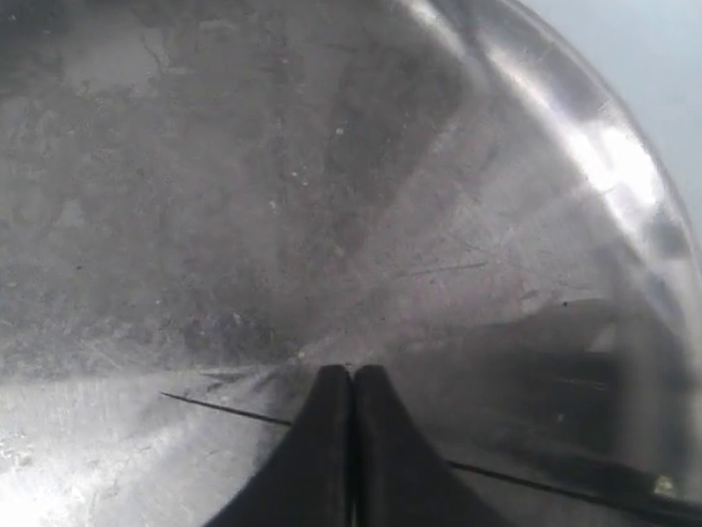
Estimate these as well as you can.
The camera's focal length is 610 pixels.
- Seen from the camera, which is farther off, the plate near (x=259, y=163) or the spot at pixel (x=698, y=11)?
- the spot at pixel (x=698, y=11)
- What is the depth value of the spot at pixel (x=302, y=392) in cm?
- ~16.4 cm
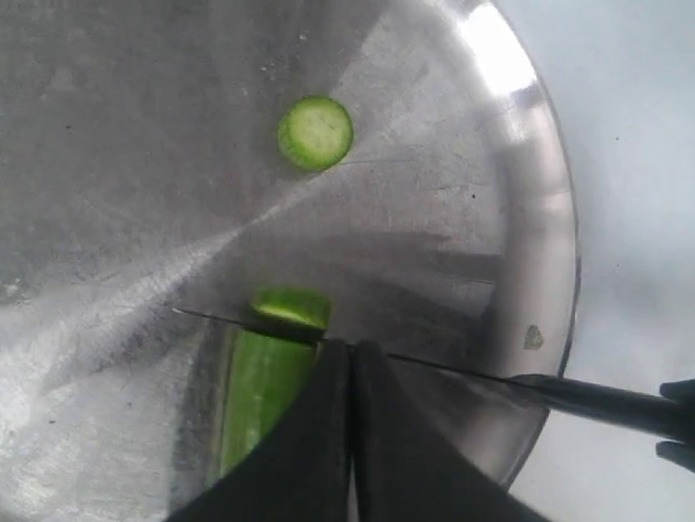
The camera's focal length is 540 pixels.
- What is the depth value of the plate near (x=544, y=249) in cm?
- ~21.6 cm
